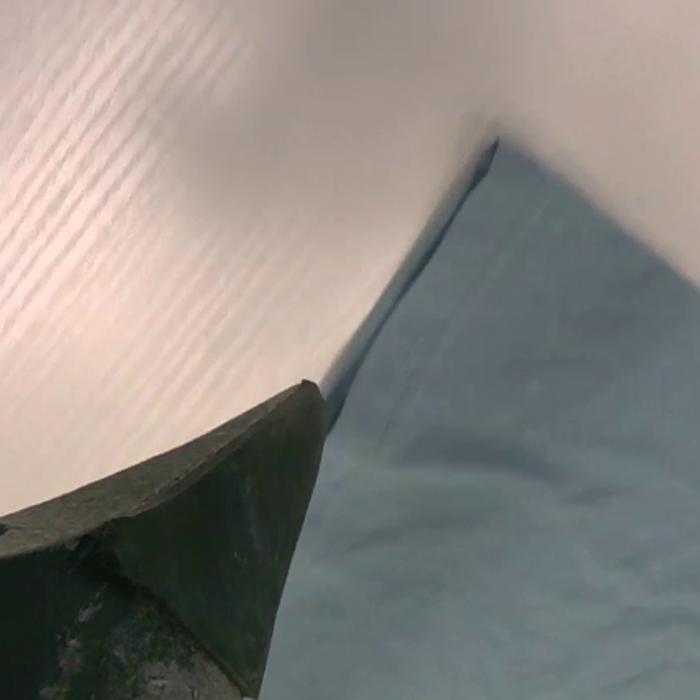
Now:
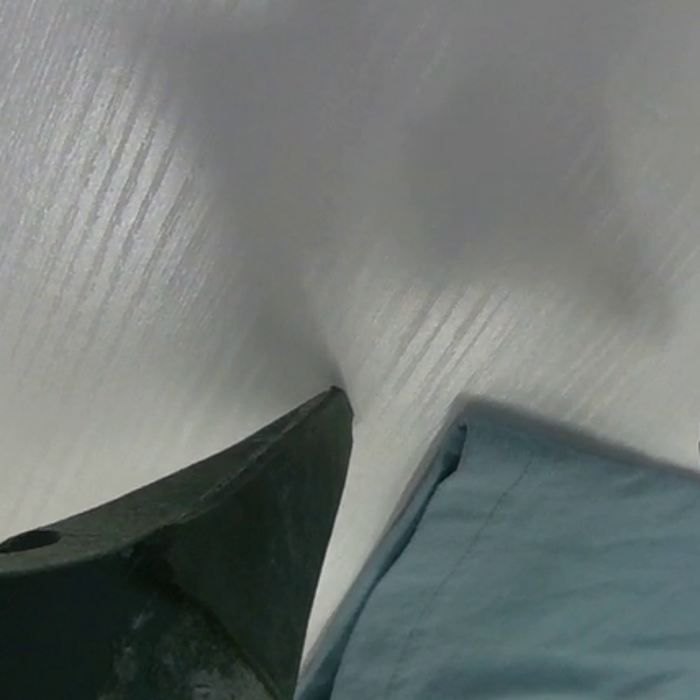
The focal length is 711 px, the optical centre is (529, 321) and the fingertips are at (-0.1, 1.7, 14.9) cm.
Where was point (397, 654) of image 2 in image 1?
[400, 392]
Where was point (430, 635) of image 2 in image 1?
[427, 380]
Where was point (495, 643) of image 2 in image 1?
[482, 404]
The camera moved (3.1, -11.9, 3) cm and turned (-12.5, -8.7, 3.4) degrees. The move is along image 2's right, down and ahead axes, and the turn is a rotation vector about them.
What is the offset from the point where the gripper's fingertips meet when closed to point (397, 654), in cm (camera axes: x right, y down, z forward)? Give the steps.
Same point in image 1: (400, 392)
Lens distortion: small
Corrected for the turn = (400, 392) rotated by (12.5, 8.7, -3.4) degrees = (509, 240)
Disparity in y = 240 - 654 = -414 px
Pixels from centre = 240 - 321 = -81 px
Depth = (focal length * move down - pixels from centre * move ahead) / disparity = (711 * (-11.9) - (-81) * 3) / (-414) = (-8460.9 - (-243)) / (-414) = -8217.9 / (-414) = 19.8 cm
Right of the camera = (x - centre x) * depth / focal length = (397 - 529) * 19.8 / 711 = -3.7 cm
Down from the camera = (y - centre y) * depth / focal length = (654 - 321) * 19.8 / 711 = 9.3 cm
Offset = (right, down, depth) - fingertips = (-3.7, 9.3, 19.8) - (-0.1, 1.7, 14.9) = (-3.6, 7.6, 4.9) cm
Between the fingers? no
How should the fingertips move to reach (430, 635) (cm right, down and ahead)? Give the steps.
Same point in image 1: (427, 380)
Lens distortion: small
Corrected for the turn = (427, 380) rotated by (12.5, 8.7, -3.4) degrees = (535, 227)
Disparity in y = 227 - 635 = -408 px
Pixels from centre = 227 - 321 = -94 px
Depth = (focal length * move down - pixels from centre * move ahead) / disparity = (711 * (-11.9) - (-94) * 3) / (-408) = (-8460.9 - (-282)) / (-408) = -8178.9 / (-408) = 20.0 cm
Right of the camera = (x - centre x) * depth / focal length = (430 - 529) * 20.0 / 711 = -2.8 cm
Down from the camera = (y - centre y) * depth / focal length = (635 - 321) * 20.0 / 711 = 8.8 cm
Offset = (right, down, depth) - fingertips = (-2.8, 8.8, 20.0) - (-0.1, 1.7, 14.9) = (-2.7, 7.1, 5.1) cm
Between the fingers? no
